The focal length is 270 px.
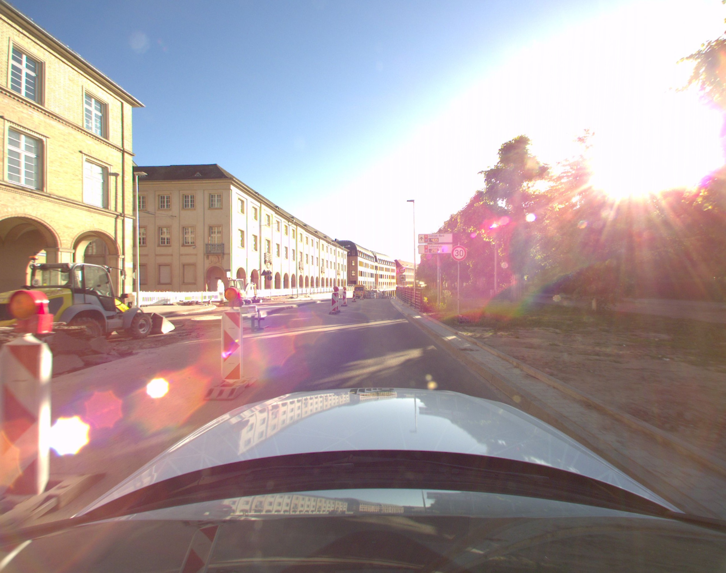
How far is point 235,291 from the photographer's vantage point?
24548 millimetres

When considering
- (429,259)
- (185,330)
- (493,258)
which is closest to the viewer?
(185,330)

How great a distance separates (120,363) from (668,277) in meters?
44.2

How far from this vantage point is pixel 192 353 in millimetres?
6222

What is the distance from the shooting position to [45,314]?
6.52 m

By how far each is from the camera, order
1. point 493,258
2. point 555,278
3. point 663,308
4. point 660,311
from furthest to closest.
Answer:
point 493,258, point 663,308, point 660,311, point 555,278

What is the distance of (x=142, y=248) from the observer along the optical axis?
3030 centimetres

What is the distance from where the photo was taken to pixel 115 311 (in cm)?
837

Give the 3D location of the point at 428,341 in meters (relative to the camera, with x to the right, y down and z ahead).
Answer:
(1.67, 1.55, 7.53)

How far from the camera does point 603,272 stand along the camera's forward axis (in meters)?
11.4

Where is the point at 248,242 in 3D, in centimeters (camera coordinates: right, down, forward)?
(-1484, -525, 3372)

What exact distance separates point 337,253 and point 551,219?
70026mm

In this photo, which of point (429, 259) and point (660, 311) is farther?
point (429, 259)

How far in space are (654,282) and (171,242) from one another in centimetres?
5189

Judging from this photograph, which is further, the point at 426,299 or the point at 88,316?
the point at 426,299

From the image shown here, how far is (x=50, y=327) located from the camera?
5756mm

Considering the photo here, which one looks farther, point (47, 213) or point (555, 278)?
point (47, 213)

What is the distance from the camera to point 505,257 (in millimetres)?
19355

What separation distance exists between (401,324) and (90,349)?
9.02 m

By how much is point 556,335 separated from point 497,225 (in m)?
15.5

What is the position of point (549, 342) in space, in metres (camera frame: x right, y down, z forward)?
(4.26, 1.34, 6.36)

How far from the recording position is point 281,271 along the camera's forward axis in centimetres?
4424

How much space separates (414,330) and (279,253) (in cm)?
3817
